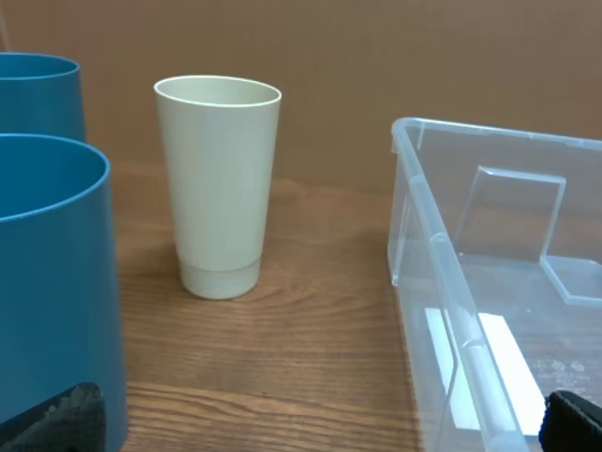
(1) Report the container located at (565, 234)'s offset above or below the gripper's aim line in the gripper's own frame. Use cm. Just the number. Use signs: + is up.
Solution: -11.3
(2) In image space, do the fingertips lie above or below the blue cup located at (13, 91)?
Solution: below
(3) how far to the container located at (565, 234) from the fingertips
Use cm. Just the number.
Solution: 43.2
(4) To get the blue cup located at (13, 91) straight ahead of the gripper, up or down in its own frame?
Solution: up
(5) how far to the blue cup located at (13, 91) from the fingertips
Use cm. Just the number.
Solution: 31.5
